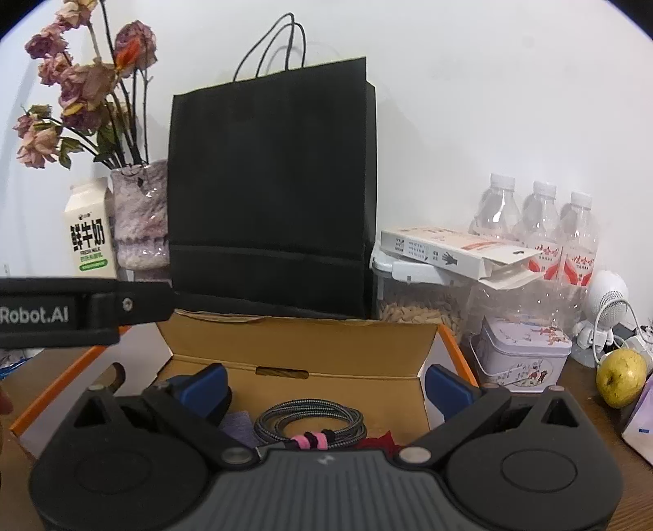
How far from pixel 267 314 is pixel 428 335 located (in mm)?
178

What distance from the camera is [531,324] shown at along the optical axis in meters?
0.29

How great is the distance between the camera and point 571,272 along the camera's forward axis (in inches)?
11.42

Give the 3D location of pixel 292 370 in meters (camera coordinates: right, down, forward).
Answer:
(-0.039, 0.082, 0.324)

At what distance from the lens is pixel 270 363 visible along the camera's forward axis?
1.047 ft

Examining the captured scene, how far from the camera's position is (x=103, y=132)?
274 millimetres

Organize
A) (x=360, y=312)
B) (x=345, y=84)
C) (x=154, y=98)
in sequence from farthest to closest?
(x=154, y=98)
(x=360, y=312)
(x=345, y=84)

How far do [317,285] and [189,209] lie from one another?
7.14 inches

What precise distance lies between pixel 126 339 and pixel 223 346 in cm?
11.0

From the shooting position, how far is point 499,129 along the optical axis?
29.9cm

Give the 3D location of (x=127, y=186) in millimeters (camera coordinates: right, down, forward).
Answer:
(-265, -142, 318)

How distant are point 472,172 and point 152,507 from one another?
0.41 metres

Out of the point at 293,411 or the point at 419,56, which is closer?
the point at 293,411

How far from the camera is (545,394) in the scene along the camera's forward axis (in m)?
0.07

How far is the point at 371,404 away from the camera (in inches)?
10.94

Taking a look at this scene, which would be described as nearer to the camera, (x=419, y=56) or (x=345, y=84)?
(x=345, y=84)

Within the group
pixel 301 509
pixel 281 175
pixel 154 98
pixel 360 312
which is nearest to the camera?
pixel 301 509

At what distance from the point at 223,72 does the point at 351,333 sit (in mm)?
421

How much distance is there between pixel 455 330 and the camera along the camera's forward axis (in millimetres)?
307

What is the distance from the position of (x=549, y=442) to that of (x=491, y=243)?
27.2 cm

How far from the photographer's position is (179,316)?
0.31 meters

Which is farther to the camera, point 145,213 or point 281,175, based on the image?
point 145,213

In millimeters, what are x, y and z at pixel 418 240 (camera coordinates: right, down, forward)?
(89, -53, 286)
